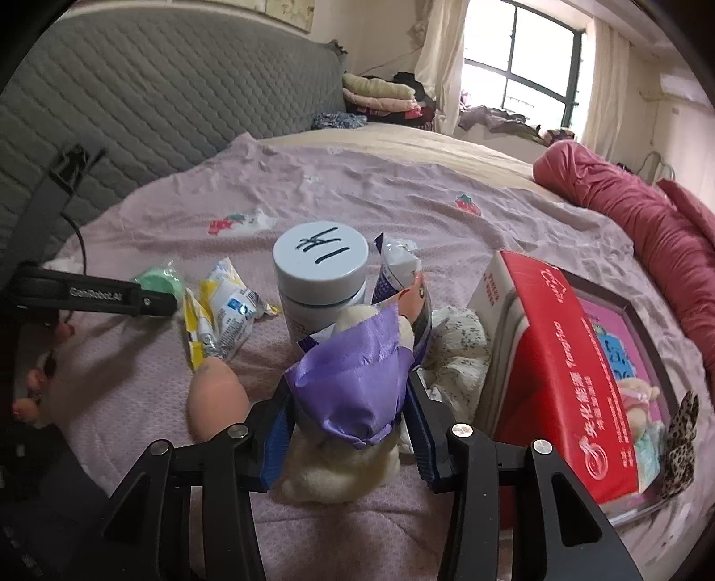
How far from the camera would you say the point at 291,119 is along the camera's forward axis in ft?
3.242

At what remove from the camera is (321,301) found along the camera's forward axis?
13.2cm

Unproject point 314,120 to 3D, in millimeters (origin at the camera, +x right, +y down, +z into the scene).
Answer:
(-197, -953, 1177)

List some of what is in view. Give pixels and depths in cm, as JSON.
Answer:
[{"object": "white jar lid", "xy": [321, 254], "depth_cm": 13.3}, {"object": "red box", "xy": [568, 371], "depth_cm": 9.9}]

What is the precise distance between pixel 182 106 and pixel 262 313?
0.698 meters

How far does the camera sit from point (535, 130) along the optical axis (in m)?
1.997

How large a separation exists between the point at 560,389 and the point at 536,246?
0.363 meters

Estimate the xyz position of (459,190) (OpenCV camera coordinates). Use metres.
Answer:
(0.226, -0.244, 0.517)

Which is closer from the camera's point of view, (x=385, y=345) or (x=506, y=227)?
(x=385, y=345)

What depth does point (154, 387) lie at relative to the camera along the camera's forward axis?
0.515 ft

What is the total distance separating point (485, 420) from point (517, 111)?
388.1cm

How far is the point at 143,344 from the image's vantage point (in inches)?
7.13

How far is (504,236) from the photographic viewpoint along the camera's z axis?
1.160 feet

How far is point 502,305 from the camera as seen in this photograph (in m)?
0.150

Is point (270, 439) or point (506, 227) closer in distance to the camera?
point (270, 439)

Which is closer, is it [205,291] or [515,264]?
[515,264]

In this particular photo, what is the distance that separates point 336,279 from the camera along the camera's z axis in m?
0.125

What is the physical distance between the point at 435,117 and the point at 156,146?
231.1 centimetres
